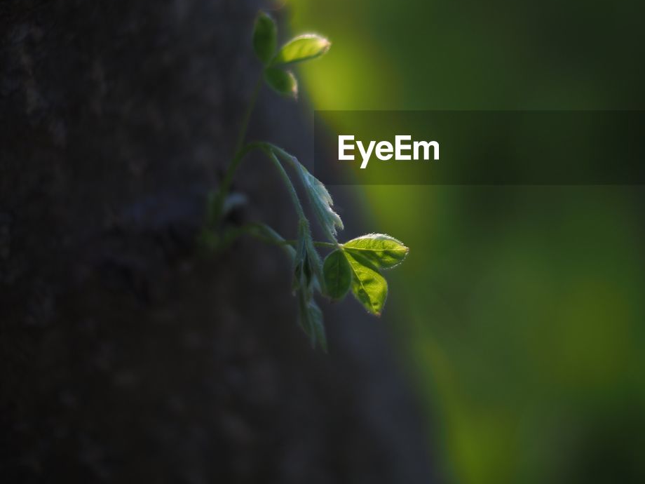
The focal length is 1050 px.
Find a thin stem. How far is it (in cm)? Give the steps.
Location: (229, 181)
Edge pixels: (209, 227), (252, 143)
Size in the image = sqrt((252 - 209)**2 + (227 - 143)**2) = 94 px
Real size ~ 2.2 cm
Distance from the camera = focal length * real size / size in the image = 1050 * 2.2 / 94 = 24.6 cm
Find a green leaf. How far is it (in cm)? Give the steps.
Location: (320, 200)
Edge pixels: (291, 156), (336, 238)
Size in the image = sqrt((336 - 291)**2 + (238 - 156)**2) = 94 px
Real size ~ 1.8 cm
Distance from the camera = focal length * real size / size in the image = 1050 * 1.8 / 94 = 20.1 cm
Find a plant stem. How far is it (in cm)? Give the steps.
Location: (249, 115)
Edge pixels: (235, 157), (263, 72)
Size in the image = sqrt((263 - 235)**2 + (157 - 72)**2) = 89 px
Real size ~ 2.0 cm
Distance from the camera = focal length * real size / size in the image = 1050 * 2.0 / 89 = 23.6 cm
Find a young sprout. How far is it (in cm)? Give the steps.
Location: (303, 249)
Edge pixels: (256, 17), (324, 348)
Size in the image = sqrt((324 - 256)**2 + (348 - 17)**2) = 338 px
Real size ~ 6.8 cm
Distance from the camera = focal length * real size / size in the image = 1050 * 6.8 / 338 = 21.1 cm
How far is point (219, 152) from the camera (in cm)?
25.9
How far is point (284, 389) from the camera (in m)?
0.291
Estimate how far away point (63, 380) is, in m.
0.242
